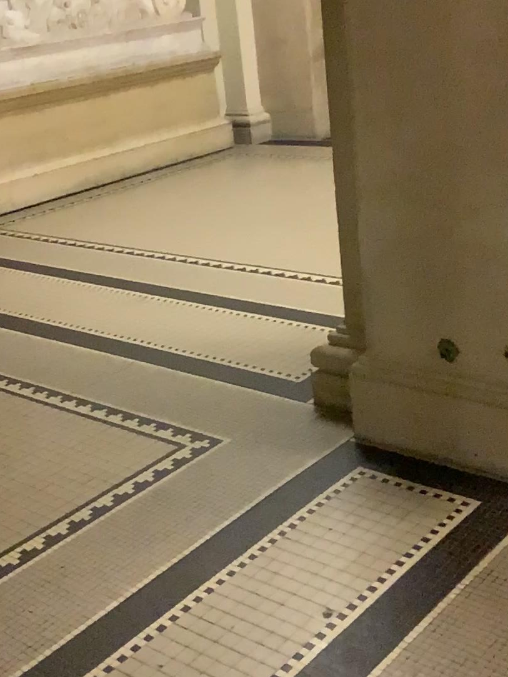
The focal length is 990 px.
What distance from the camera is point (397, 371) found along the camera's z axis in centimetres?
281

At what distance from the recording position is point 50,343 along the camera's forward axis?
405 cm

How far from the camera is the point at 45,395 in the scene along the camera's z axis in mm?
3561

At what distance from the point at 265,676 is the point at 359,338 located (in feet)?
3.76

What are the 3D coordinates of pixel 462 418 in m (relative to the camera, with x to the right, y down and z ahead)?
(0.57, 0.22, 2.70)

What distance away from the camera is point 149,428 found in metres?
3.23

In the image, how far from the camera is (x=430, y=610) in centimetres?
217

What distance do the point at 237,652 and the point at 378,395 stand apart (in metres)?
0.96

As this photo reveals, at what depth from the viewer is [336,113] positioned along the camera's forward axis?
2918mm

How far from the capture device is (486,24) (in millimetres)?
2322

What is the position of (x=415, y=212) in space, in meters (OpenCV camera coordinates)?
(0.43, -0.34, 2.63)

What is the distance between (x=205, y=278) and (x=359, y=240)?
6.21ft

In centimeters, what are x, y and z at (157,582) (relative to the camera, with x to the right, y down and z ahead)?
(-23, 58, 239)

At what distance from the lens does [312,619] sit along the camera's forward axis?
219 centimetres

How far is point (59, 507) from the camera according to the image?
278 centimetres
